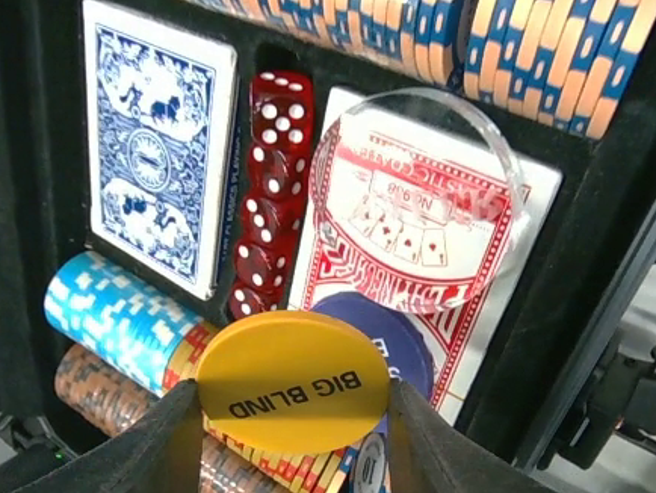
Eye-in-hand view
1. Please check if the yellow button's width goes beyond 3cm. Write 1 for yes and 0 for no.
1
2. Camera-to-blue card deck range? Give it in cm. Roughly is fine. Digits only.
19
